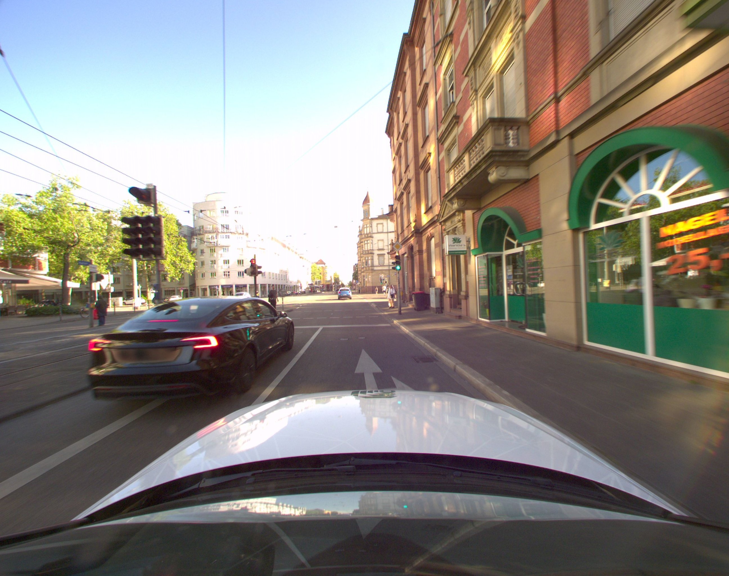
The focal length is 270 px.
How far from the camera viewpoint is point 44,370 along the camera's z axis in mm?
5376

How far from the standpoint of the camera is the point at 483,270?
30.4ft

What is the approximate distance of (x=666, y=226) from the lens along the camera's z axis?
3.96 meters

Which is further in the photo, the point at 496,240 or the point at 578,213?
the point at 496,240

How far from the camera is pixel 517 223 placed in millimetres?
6992

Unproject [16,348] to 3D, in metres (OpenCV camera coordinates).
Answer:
(-10.42, 1.81, 8.06)

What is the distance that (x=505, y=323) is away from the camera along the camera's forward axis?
8.56 m

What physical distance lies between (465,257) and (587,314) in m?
5.71

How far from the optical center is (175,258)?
2322 inches

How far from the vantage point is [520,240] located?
6947 millimetres

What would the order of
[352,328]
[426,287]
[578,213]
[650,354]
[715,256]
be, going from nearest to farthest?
[715,256]
[650,354]
[578,213]
[352,328]
[426,287]

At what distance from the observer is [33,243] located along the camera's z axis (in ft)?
70.3

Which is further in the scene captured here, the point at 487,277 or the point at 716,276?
the point at 487,277

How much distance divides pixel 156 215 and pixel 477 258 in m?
9.94

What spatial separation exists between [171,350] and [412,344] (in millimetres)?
5453

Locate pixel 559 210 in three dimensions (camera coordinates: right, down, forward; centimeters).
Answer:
(398, -156, 570)

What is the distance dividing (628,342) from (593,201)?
8.32ft

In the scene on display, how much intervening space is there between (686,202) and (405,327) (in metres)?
7.36

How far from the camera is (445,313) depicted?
40.1 ft

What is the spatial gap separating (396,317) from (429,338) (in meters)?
5.43

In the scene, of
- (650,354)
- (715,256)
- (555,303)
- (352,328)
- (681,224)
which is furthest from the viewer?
(352,328)

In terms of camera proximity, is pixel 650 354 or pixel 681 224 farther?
pixel 650 354

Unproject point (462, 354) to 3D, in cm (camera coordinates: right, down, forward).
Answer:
(197, 142, 579)
